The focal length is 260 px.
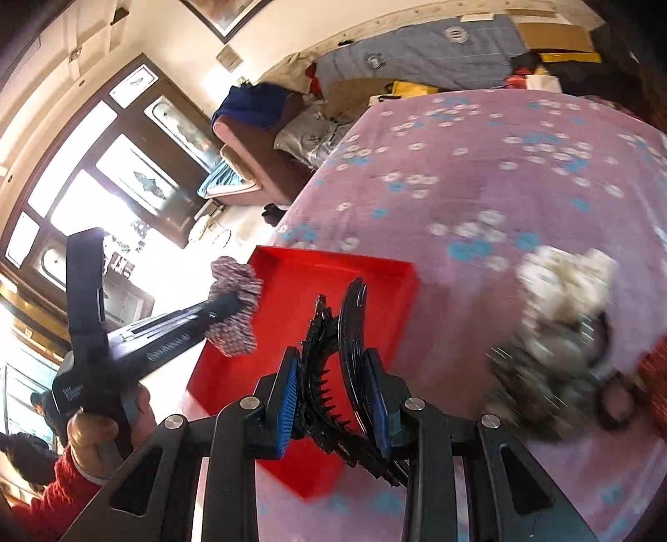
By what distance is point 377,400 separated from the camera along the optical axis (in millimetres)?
80

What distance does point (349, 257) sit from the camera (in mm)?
277

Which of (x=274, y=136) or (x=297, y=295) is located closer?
(x=297, y=295)

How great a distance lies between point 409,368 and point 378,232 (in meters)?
0.175

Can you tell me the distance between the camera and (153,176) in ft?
8.336

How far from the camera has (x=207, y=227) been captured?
2.250 meters

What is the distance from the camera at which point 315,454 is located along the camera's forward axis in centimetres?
21.0

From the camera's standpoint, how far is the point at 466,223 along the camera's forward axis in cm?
25.4

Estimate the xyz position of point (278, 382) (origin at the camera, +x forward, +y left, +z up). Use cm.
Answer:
(9.0, 1.9, -3.5)

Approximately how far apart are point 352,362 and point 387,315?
15.0 centimetres

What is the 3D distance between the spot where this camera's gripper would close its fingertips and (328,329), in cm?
1.5

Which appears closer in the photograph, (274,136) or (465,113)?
(465,113)

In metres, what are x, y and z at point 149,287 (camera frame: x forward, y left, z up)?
(3.020, 2.590, 0.004)

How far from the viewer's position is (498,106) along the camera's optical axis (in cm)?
31.3

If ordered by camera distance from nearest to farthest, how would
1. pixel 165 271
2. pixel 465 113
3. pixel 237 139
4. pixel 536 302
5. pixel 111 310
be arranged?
pixel 536 302 → pixel 465 113 → pixel 237 139 → pixel 111 310 → pixel 165 271

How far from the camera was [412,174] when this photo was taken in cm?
33.8

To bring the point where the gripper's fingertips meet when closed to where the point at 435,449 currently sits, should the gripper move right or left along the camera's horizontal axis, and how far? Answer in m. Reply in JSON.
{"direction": "right", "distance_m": 0.027}

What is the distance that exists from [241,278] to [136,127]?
3672mm

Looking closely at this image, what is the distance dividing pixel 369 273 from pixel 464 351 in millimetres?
134

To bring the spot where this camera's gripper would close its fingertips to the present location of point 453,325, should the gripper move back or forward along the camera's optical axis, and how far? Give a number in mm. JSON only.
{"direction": "forward", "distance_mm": 83}

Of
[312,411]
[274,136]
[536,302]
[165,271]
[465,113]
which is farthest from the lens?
[165,271]

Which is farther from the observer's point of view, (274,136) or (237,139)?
(274,136)

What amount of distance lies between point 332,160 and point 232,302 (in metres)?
0.373

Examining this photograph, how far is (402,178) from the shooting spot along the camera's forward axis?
34.5 centimetres

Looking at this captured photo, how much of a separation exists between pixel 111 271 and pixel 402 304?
350.1cm

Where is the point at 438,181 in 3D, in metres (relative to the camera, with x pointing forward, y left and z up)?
(0.305, -0.148, 0.144)

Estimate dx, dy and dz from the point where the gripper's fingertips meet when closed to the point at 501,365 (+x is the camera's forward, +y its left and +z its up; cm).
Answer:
(0.2, -10.9, -1.3)
